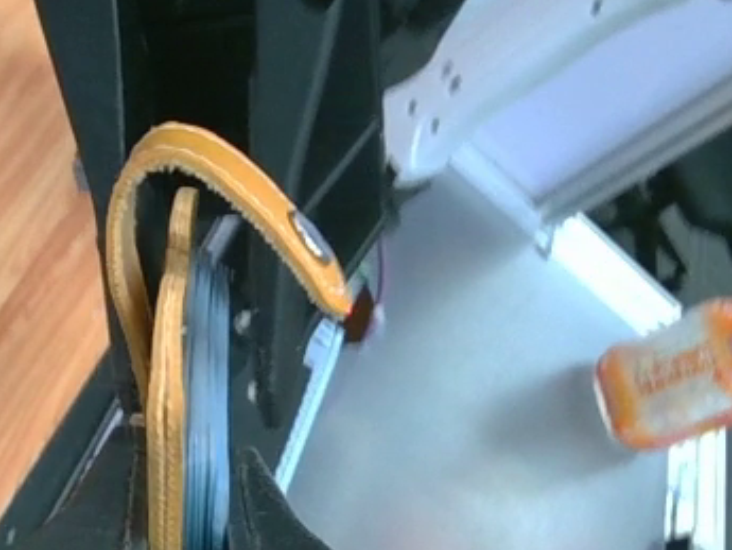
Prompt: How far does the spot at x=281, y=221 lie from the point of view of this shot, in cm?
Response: 13.6

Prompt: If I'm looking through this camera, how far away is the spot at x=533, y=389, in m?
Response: 0.859

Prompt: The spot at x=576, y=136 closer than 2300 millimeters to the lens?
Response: yes

